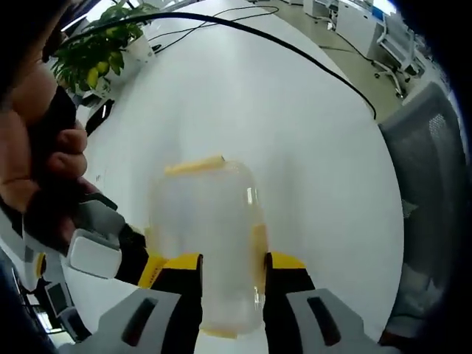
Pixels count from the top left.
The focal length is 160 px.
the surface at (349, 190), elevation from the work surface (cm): 0
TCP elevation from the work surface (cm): 7
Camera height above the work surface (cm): 20
